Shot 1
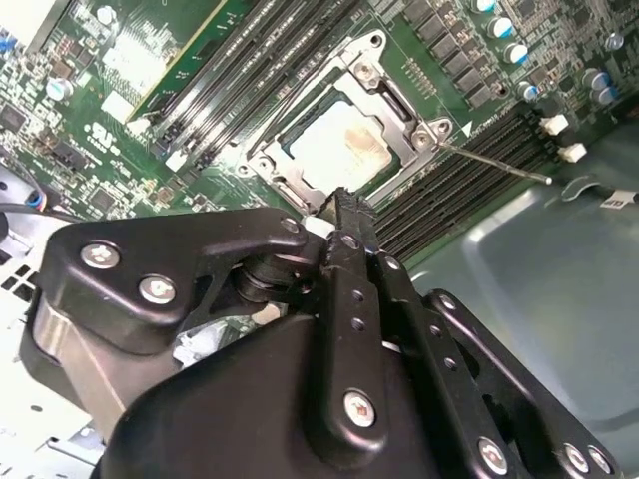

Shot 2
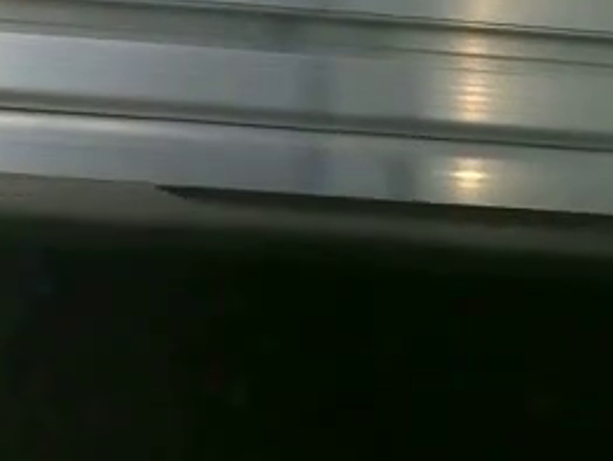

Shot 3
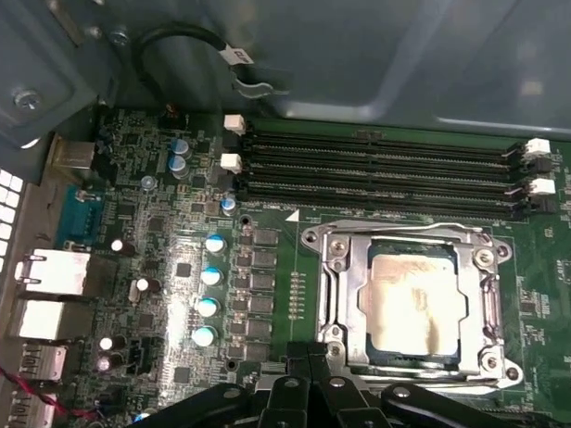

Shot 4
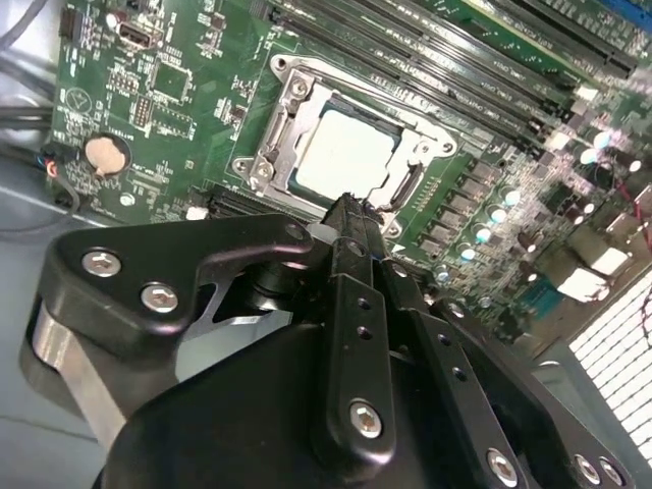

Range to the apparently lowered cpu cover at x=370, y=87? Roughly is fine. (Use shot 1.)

approximately 19 centimeters

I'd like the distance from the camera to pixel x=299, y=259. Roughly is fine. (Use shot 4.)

approximately 11 centimeters

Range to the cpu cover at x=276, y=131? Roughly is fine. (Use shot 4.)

approximately 20 centimeters

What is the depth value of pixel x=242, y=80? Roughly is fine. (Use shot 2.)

approximately 21 centimeters

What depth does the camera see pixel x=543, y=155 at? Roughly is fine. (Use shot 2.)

approximately 22 centimeters

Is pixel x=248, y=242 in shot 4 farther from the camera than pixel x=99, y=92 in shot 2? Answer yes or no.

no

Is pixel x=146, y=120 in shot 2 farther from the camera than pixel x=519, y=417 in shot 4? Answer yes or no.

yes

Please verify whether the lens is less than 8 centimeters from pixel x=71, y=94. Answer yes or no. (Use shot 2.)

no

